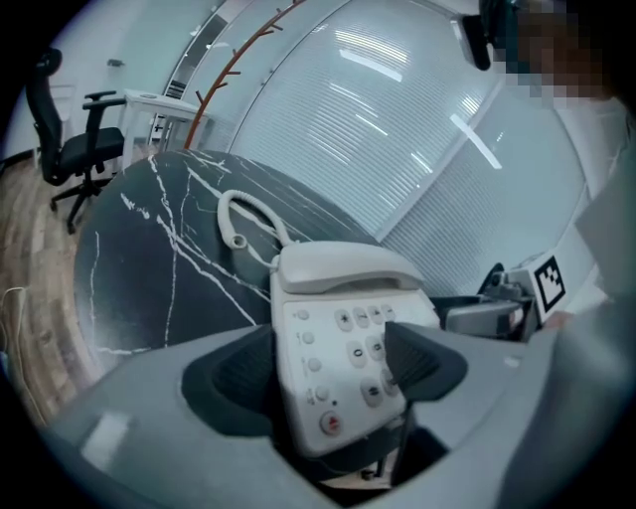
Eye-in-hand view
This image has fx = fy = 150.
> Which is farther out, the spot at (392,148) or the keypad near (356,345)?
spot at (392,148)
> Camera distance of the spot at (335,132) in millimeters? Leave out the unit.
650
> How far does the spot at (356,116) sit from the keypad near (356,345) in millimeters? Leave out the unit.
918
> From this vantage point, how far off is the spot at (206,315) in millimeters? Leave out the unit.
92
